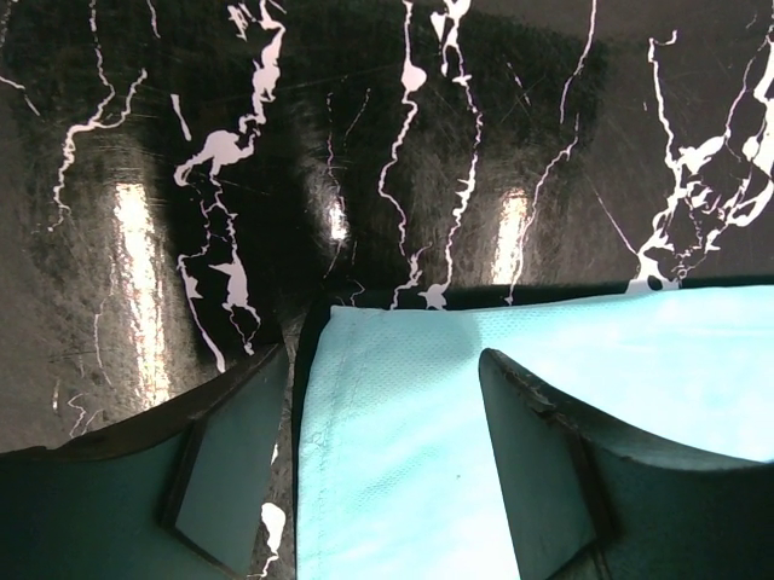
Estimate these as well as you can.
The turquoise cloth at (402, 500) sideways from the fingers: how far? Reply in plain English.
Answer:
0.7 cm to the right.
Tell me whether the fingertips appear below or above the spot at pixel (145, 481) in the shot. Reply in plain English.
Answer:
The fingertips appear above the spot at pixel (145, 481) in the shot.
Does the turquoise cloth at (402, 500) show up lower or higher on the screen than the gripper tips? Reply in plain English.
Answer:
The turquoise cloth at (402, 500) is lower in the image.
